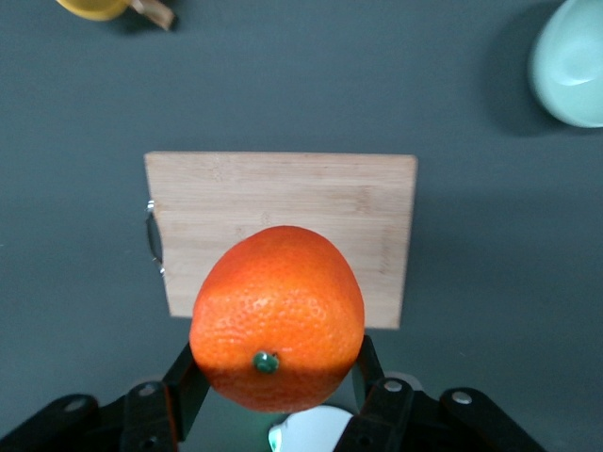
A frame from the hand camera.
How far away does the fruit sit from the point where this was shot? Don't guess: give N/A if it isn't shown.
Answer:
0.117m
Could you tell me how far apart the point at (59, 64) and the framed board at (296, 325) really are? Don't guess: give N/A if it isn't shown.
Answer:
N/A
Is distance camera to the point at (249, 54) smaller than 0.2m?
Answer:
No
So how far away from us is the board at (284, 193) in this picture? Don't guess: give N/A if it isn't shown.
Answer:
0.450m
